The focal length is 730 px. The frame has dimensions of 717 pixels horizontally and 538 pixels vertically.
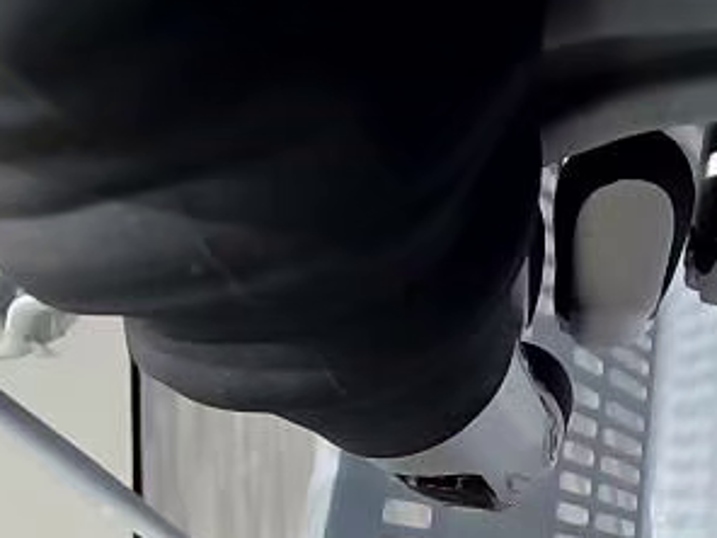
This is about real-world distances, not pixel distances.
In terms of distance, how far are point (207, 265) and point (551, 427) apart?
7.6 cm

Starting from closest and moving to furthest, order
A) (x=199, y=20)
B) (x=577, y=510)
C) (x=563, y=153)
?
(x=199, y=20) → (x=563, y=153) → (x=577, y=510)

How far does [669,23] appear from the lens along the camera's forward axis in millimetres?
65

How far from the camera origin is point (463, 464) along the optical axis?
0.343ft

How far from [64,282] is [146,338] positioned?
0.039ft

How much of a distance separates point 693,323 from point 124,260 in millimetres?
334

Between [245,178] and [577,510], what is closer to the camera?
[245,178]

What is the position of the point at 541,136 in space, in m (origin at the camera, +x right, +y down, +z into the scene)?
(0.018, -0.013, 0.076)

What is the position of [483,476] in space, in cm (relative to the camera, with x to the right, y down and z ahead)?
(1.9, 3.2, 11.0)

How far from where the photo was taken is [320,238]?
5.9cm

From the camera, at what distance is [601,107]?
7.5 centimetres

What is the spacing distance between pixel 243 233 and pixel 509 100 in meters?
0.024

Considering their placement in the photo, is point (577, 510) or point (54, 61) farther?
point (577, 510)

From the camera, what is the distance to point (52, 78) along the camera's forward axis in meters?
0.050

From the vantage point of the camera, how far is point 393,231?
0.061m

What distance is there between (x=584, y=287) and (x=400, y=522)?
173mm

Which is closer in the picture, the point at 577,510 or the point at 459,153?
the point at 459,153

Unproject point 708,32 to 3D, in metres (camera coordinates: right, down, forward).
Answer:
(0.031, -0.021, 0.065)

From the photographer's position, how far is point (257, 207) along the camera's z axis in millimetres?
57

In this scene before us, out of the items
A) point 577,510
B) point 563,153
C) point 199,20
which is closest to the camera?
point 199,20

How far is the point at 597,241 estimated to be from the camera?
99 mm

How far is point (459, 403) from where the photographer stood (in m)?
0.088
